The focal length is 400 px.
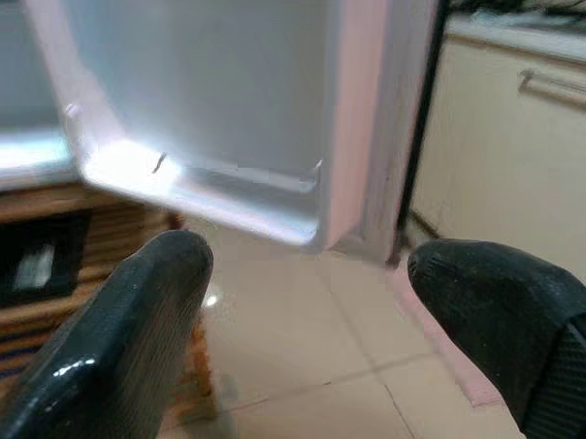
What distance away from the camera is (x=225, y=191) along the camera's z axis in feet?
1.315

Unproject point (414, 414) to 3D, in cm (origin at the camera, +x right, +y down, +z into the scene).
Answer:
(28.1, 44.9, 90.8)

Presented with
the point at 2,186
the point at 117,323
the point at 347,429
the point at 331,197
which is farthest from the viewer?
the point at 347,429

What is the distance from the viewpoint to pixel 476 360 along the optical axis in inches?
3.17

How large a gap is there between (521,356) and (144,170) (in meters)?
0.433

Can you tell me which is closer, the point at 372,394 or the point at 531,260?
the point at 531,260

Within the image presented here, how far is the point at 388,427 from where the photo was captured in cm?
88.3

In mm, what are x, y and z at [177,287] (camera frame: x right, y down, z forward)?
(-23, 14, 80)

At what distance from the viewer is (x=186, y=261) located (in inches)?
3.38

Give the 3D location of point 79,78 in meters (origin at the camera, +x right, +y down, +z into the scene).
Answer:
(-0.212, -0.140, 0.397)

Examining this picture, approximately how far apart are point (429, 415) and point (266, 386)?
0.384 meters

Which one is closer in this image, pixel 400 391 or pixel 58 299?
pixel 58 299

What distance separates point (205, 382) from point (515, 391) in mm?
846

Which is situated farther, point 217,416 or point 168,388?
point 217,416

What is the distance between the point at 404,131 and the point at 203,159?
0.217 m

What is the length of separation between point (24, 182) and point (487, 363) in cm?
61.8

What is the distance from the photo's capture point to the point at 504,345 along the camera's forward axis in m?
0.072

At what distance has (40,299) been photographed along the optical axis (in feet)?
1.962

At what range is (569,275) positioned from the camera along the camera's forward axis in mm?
68

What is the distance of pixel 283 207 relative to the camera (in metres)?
0.374

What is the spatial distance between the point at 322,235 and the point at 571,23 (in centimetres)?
104.5

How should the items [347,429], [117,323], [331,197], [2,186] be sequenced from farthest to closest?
[347,429], [2,186], [331,197], [117,323]

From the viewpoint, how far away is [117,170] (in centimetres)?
44.0
